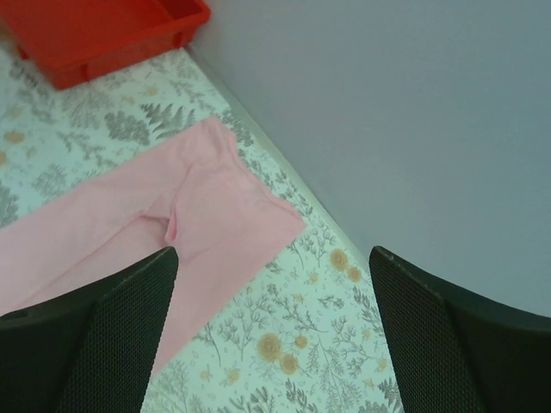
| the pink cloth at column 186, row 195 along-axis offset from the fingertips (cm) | 27 |
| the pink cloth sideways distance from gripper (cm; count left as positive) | 14 |
